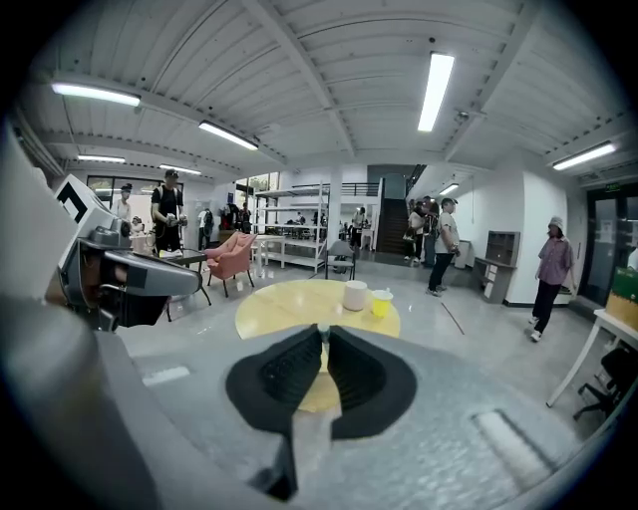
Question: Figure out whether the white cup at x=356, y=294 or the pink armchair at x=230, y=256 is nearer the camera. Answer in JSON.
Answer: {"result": "white cup"}

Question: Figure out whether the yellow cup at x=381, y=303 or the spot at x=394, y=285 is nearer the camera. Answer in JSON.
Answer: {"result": "yellow cup at x=381, y=303"}

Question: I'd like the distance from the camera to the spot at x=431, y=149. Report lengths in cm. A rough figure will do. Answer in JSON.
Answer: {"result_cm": 257}

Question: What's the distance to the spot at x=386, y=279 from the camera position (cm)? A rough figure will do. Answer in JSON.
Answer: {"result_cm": 324}

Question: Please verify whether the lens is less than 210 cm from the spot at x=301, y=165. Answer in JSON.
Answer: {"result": false}

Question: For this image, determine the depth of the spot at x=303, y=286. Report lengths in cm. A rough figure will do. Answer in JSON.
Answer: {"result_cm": 78}

